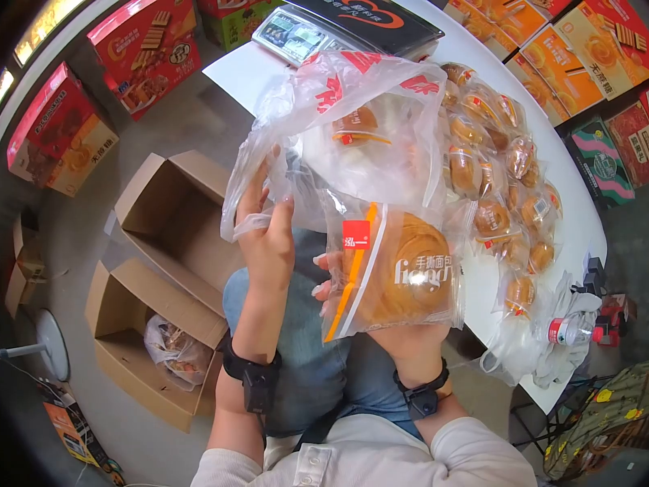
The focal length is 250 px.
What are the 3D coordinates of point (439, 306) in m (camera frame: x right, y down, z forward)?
(0.083, 0.046, 0.163)

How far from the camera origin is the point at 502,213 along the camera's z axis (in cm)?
38.0

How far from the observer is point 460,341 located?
85.7 cm

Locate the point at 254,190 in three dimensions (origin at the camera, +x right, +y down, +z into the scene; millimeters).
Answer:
(-68, -51, 233)

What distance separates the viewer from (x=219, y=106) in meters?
0.861

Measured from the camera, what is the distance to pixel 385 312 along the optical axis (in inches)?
6.11

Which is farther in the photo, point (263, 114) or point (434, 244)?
point (263, 114)

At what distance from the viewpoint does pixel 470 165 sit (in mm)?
396

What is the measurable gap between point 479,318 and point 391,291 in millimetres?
405

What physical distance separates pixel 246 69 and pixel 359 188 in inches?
15.13

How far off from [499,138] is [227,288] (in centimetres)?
62.6

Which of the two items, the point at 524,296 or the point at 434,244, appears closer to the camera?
the point at 434,244

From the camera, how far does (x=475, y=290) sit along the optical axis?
0.428 m

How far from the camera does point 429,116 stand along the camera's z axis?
0.227 metres

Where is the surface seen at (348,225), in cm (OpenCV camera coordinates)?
(1.4, -1.1, 14.9)

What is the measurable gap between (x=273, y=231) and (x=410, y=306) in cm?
12.9

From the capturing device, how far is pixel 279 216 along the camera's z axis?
0.221 meters

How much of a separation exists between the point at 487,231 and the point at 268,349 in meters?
0.414

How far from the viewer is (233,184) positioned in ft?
0.504

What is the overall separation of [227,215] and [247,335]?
148 millimetres
